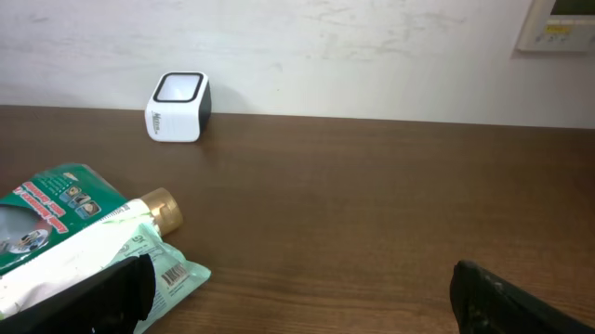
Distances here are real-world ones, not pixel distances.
A straight line from the spot at pixel (495, 78) to the spot at pixel (226, 97) would be 50.9 cm long.
Along the camera's viewing axis, the spot at pixel (226, 97) is 61.0 cm out.
The nearer to the camera, of the spot at pixel (495, 78) and the spot at pixel (521, 187), is the spot at pixel (521, 187).
The camera sees the spot at pixel (378, 94) at a depth of 57.9 cm.
The z-distance from the camera to the spot at pixel (331, 40) is 53.3 cm.
Between the spot at pixel (398, 156) and the spot at pixel (409, 133), the one closer to the camera is the spot at pixel (398, 156).
